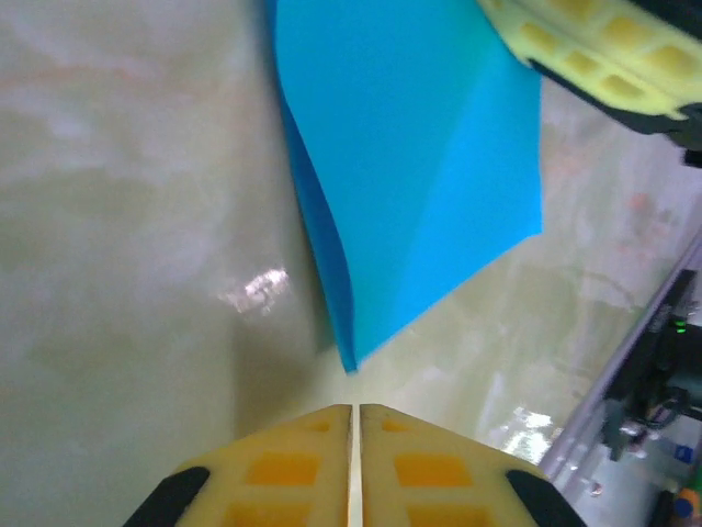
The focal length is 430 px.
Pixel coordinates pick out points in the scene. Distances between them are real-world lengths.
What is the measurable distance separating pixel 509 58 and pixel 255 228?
9.1 cm

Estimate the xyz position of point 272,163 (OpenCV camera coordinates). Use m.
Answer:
(-0.014, -0.018, 0.076)

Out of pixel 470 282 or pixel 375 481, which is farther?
pixel 470 282

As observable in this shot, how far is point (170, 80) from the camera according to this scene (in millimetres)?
62

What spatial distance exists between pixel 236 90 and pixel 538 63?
87 millimetres

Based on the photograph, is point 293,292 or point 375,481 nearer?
point 375,481

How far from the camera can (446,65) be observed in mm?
103

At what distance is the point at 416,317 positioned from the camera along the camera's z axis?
11.4 centimetres

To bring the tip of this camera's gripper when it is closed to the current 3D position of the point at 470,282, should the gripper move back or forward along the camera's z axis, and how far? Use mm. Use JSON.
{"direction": "forward", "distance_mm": 37}

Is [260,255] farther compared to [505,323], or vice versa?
[505,323]

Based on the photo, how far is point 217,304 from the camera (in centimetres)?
7.5

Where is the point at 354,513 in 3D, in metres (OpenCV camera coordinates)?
(0.001, 0.066, 0.113)

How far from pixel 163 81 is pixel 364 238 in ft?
0.163

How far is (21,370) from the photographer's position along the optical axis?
0.057 m

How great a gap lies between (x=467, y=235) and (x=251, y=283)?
0.070 metres

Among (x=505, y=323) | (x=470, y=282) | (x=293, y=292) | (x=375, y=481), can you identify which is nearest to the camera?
(x=375, y=481)

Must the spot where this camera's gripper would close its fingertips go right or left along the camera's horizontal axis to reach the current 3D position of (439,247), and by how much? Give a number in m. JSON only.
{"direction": "right", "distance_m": 0.023}

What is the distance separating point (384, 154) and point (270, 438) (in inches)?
2.43

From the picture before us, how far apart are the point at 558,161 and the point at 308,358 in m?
0.125

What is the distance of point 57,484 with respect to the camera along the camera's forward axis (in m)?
0.062

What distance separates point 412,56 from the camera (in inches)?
3.72

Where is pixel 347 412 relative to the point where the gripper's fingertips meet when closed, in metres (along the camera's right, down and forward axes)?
(-0.002, 0.000, -0.010)

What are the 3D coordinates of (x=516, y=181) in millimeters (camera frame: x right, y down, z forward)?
(53, -26, 137)

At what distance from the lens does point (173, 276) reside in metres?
0.068

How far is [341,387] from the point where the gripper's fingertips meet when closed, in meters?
0.007

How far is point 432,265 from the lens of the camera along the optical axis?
0.377 ft

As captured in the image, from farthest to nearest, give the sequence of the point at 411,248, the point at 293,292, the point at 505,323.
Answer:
the point at 505,323 → the point at 411,248 → the point at 293,292
